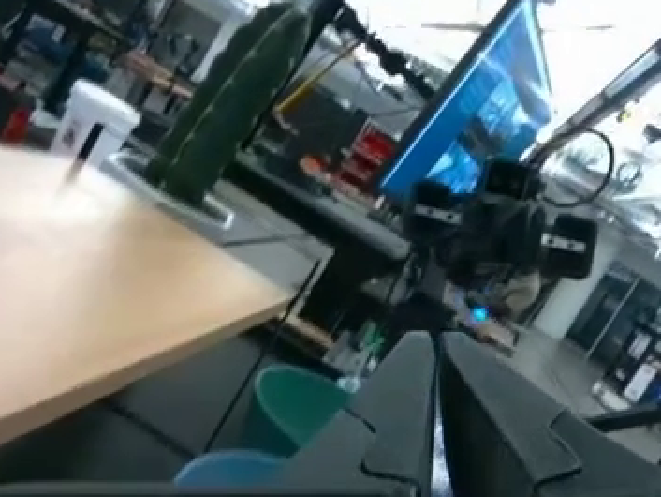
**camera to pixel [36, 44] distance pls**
Roughly 4.58 m from the viewpoint.

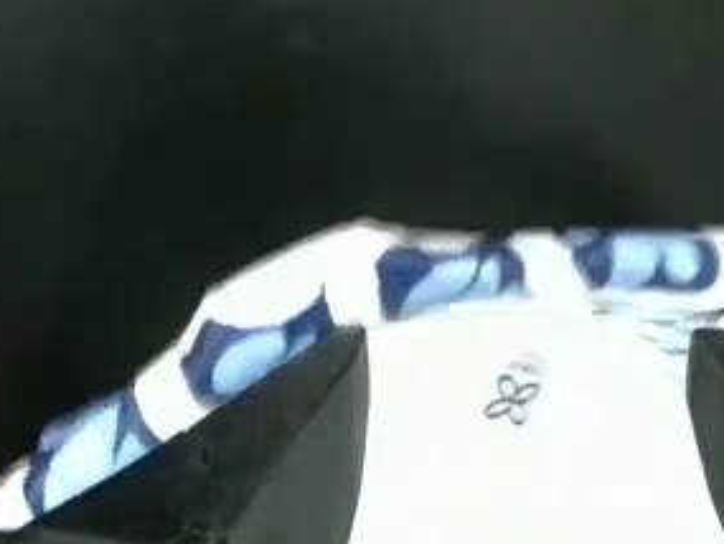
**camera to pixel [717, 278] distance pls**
Roughly 0.12 m from the viewpoint.

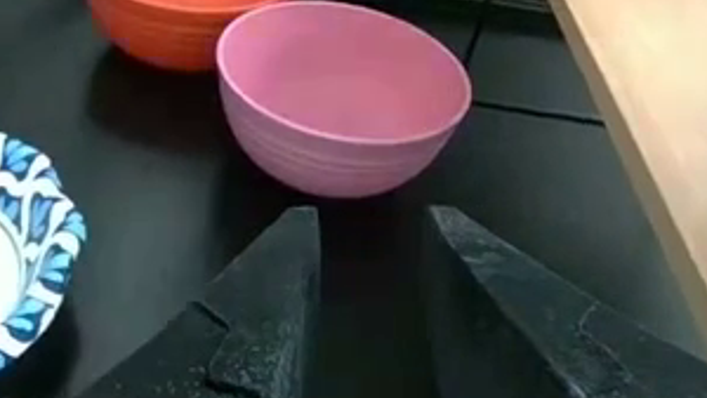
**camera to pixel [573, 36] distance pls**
Roughly 0.38 m from the viewpoint.

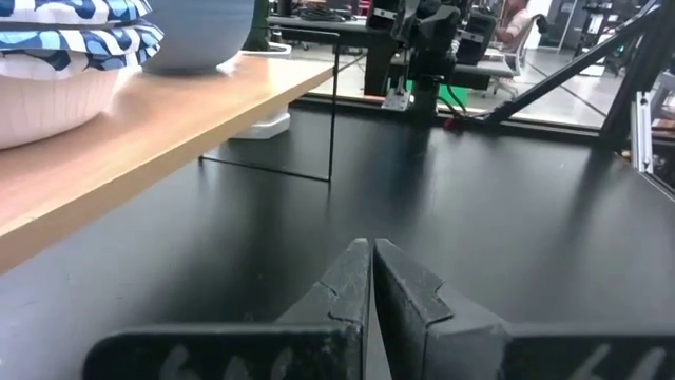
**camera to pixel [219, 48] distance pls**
Roughly 0.28 m from the viewpoint.

